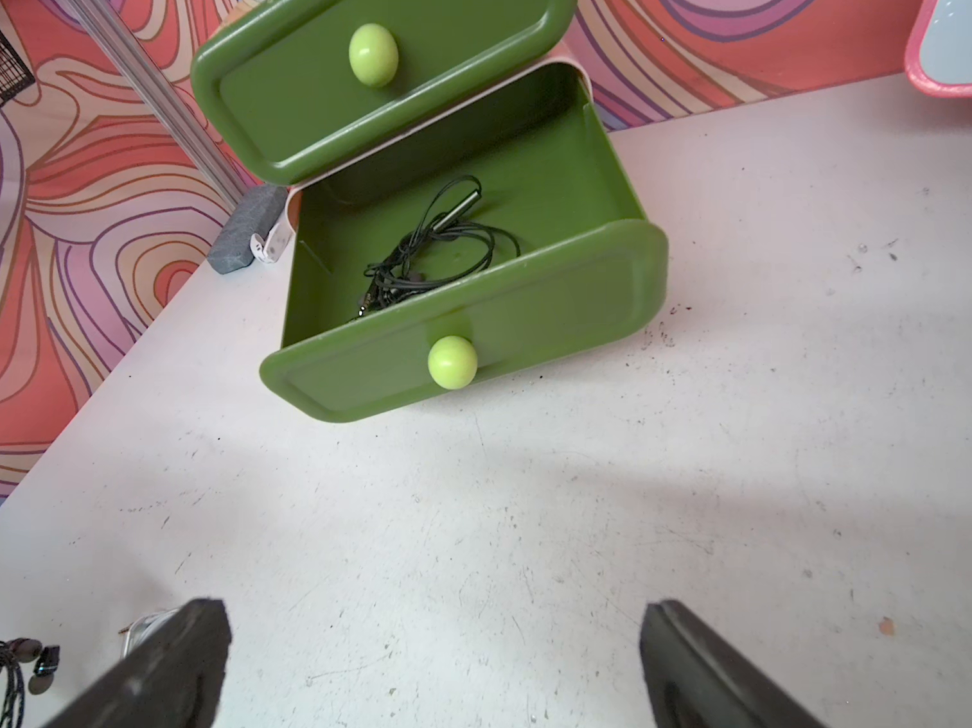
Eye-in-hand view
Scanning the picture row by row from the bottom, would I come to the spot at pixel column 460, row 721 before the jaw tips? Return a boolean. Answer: True.
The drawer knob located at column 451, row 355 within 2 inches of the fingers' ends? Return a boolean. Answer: false
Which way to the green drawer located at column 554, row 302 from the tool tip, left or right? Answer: Right, judging by the image.
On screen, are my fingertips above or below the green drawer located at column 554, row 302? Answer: The fingertips appear below the green drawer located at column 554, row 302 in the 2D image.
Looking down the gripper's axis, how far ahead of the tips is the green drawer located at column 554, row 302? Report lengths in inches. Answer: Around 5.1 inches to go.
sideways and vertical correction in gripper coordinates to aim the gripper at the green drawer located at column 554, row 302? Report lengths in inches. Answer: The gripper should go 2.0 inches right and 1.2 inches up.
